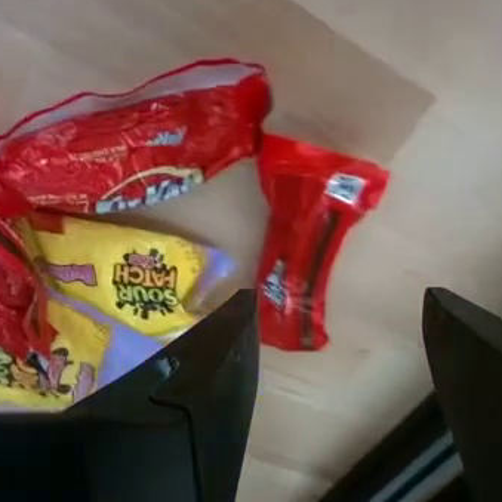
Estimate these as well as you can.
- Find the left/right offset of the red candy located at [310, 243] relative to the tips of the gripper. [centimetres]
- Left 1.0 centimetres.
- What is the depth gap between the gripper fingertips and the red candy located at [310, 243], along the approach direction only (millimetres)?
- Approximately 36 millimetres.
